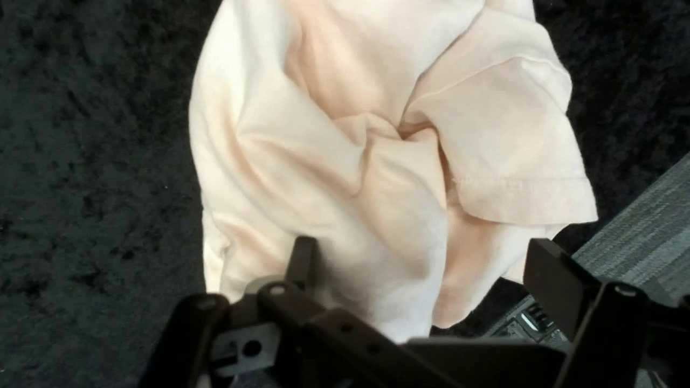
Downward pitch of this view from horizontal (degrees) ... 75
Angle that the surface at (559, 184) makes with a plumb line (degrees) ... 84
